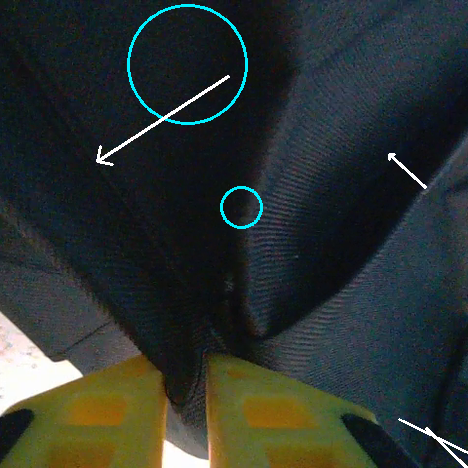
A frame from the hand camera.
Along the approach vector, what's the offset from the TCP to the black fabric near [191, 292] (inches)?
0.3 inches
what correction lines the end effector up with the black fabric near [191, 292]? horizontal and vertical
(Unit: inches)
Right 0.0 inches, then up 0.7 inches
